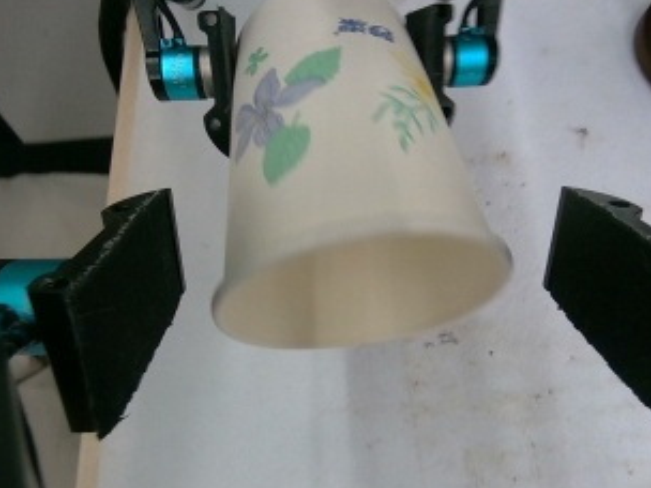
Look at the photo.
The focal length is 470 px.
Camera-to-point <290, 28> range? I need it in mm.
113
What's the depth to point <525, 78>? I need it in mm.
275
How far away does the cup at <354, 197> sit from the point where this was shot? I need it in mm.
84
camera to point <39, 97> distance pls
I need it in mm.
883
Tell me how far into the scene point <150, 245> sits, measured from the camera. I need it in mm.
91
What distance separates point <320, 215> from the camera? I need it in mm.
83
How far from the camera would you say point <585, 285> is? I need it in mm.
94
